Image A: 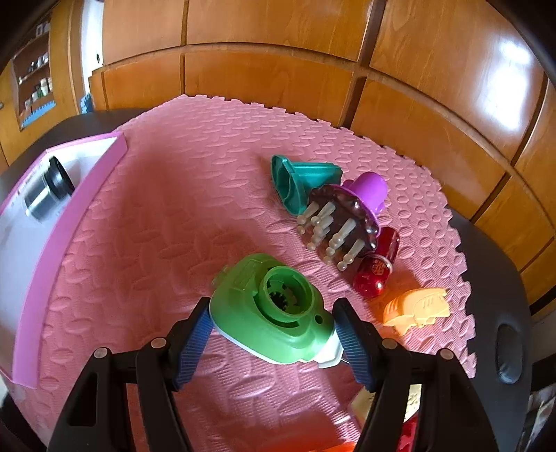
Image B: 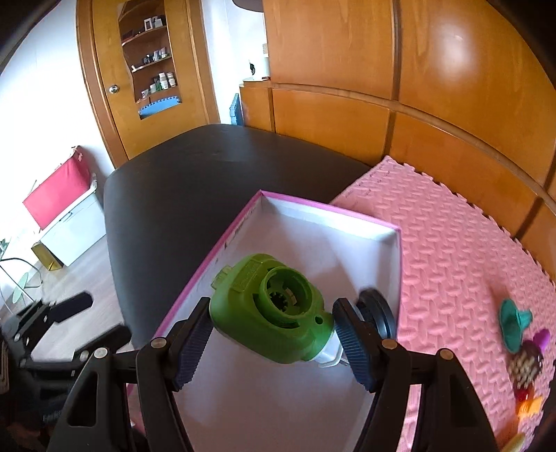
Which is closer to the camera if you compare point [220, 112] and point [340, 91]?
point [340, 91]
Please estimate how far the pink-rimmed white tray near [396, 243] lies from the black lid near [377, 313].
11.9 cm
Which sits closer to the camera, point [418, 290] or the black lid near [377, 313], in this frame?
the black lid near [377, 313]
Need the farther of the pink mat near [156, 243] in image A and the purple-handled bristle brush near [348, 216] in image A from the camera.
the pink mat
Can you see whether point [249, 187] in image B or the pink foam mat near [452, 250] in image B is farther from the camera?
point [249, 187] in image B
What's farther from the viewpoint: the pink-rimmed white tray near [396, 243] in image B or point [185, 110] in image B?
point [185, 110] in image B
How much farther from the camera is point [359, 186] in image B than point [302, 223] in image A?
18.2 cm
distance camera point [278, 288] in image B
11.2 cm
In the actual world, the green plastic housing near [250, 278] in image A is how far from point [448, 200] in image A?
49.6 cm
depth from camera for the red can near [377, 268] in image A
14.2 cm
